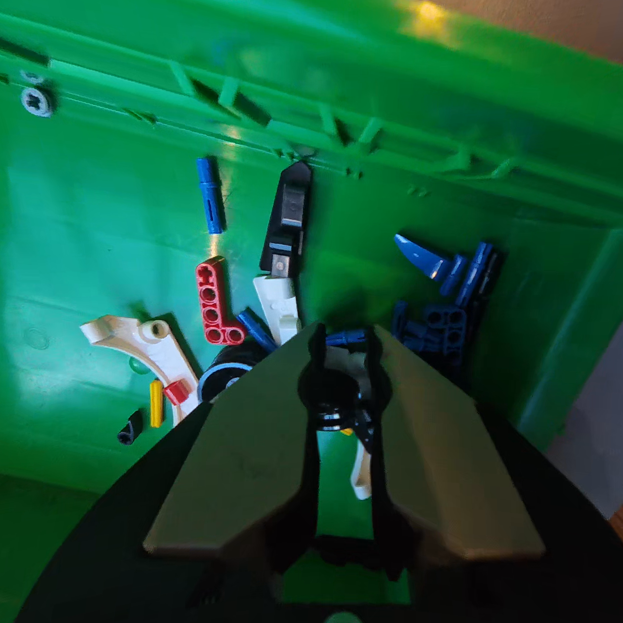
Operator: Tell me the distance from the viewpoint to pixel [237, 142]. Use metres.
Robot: That's 0.139 m.
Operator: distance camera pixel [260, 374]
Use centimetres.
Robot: Approximately 10.5 cm.
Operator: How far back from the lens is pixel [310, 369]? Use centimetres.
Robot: Somewhere near 10.6 cm.
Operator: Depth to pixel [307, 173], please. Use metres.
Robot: Around 0.140 m.
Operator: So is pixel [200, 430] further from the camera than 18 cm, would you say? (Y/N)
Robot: N
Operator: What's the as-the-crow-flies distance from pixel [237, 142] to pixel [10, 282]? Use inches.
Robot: It comes to 4.3 in.
